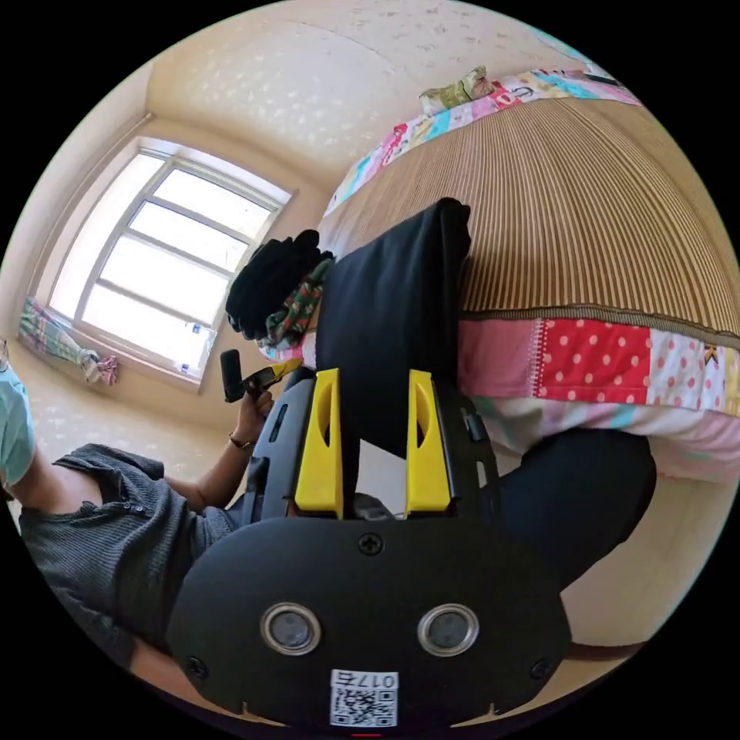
Q1. What's the range from the camera to the point at <288, 230>? [centimetres]
A1. 136

Q2. The point at <207, 346> vs the point at <462, 406>, which is nearer the lens?
A2. point at <462, 406>

Q3. Give me the depth of the point at <308, 336>. [centimetres]
A3. 53

Q4. checking depth order, the point at <353, 241> or the point at <327, 186> nearer the camera?
A4. point at <353, 241>

Q5. What distance is the point at <392, 560> from the camera at? [centimetres]
A5. 4

